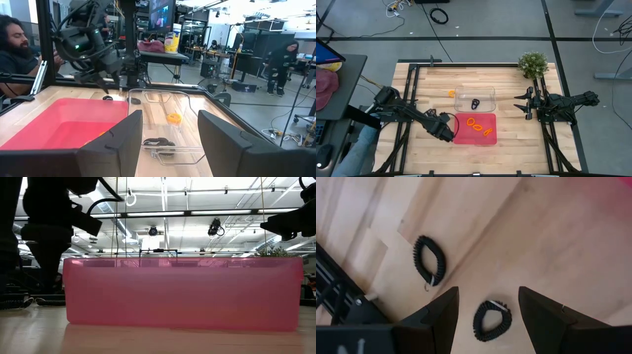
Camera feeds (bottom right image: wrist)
Determine whether the gripper is lined up with the small black coiled spring keychain @ x=492, y=321 to a tolerance of 5 cm.
A: Yes B: No
Answer:
B
Along the gripper's pointing direction, would the small black coiled spring keychain @ x=492, y=321 lie beyond a 10 cm advance?
A: No B: Yes
Answer:
A
